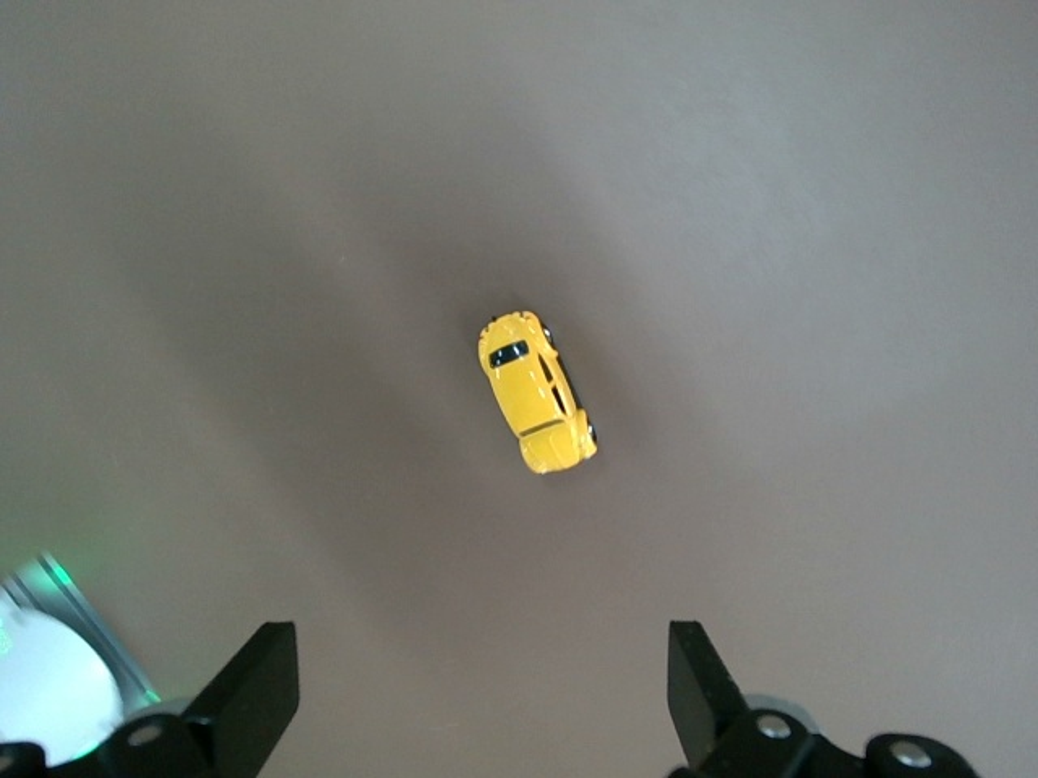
longest extent of the yellow beetle car: 10.7 centimeters
the yellow beetle car width estimate: 4.6 centimeters
the yellow beetle car camera distance: 38.5 centimeters
